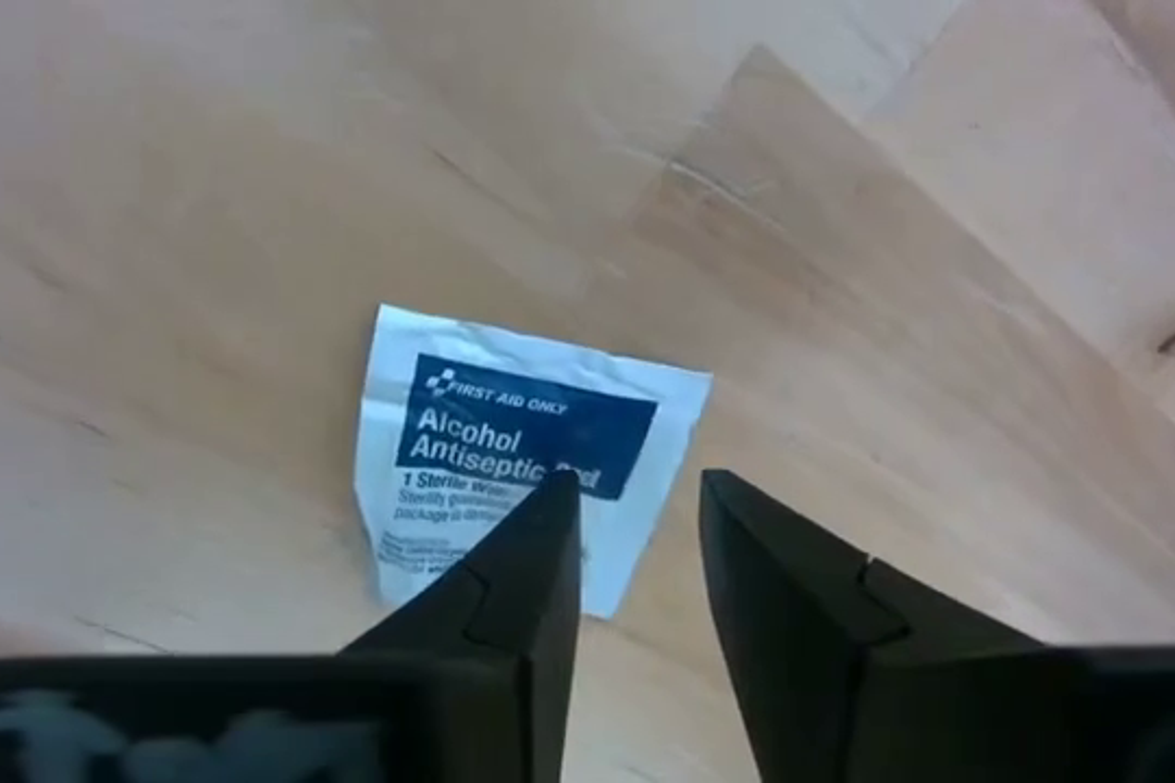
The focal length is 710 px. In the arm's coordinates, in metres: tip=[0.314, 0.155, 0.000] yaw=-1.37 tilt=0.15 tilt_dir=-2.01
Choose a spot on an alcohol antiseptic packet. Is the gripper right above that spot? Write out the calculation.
Alcohol antiseptic packet: pixel (484, 436)
Where the gripper would land: (639, 454)
Offset right in the picture ≈ -0.027 m
Offset up in the picture ≈ 0.007 m
Picture right, in the arm's axes = (cos(yaw), sin(yaw)) = (cos(-1.37), sin(-1.37)) = (0.199, -0.980)
Picture up, in the arm's axes = (-sin(yaw), cos(yaw)) = (0.980, 0.199)
Move = offset right × picture right + offset up × picture up = -0.027 × (0.199, -0.980) + 0.007 × (0.980, 0.199) = (0.001, 0.028) m
Target = tip + move = (0.314, 0.155) + (0.001, 0.028) = (0.315, 0.183) m
Length of the move = √(0.001² + 0.028²) = 0.028 m
Lined up (within 0.02 m)? 0.028 ≥ 0.02, so no
